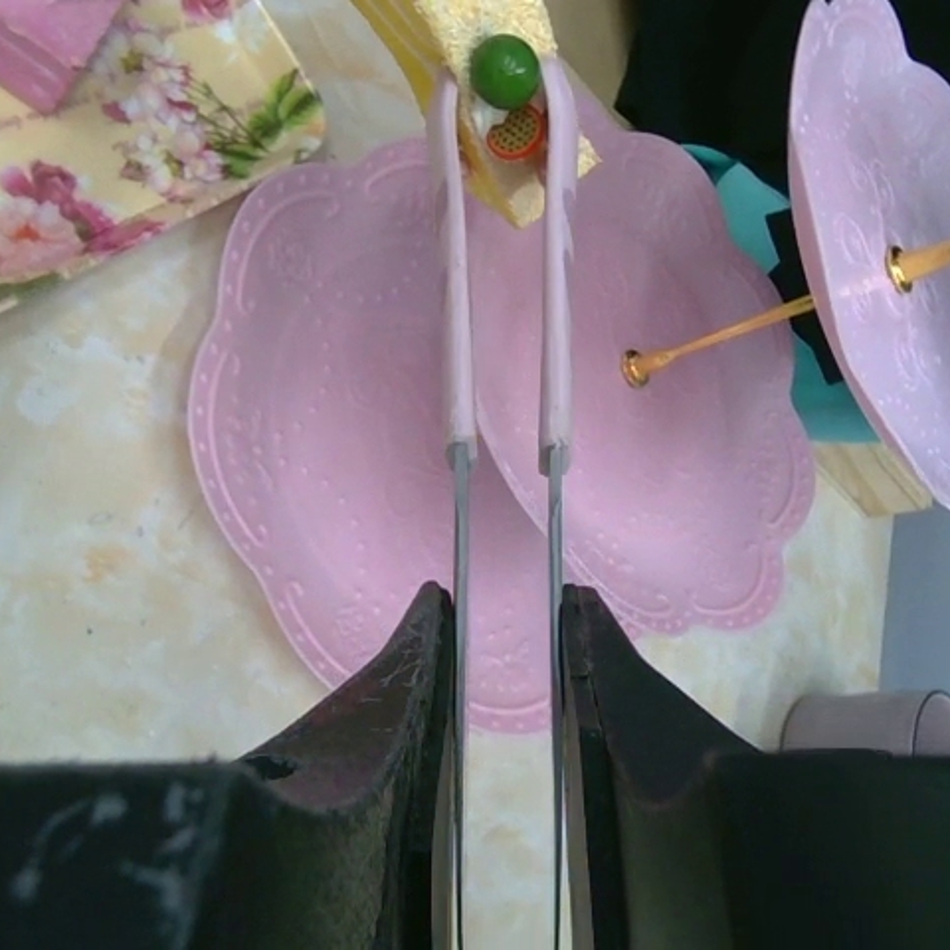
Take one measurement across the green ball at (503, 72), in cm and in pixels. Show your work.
Physical size ≈ 1.4 cm
Edges: (472, 72), (539, 72)
Size in pixels = 539 - 472 = 67 px
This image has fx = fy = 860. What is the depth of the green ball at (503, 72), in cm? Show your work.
Depth = focal length * physical size / size in pixels = 860 * 1.4 / 67 = 18.0 cm
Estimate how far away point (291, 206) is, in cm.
33.4
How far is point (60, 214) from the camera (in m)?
0.28
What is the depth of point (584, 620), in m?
0.12
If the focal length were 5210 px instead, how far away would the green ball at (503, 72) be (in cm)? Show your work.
Depth = focal length * physical size / size in pixels = 5210 * 1.4 / 67 = 108.9 cm
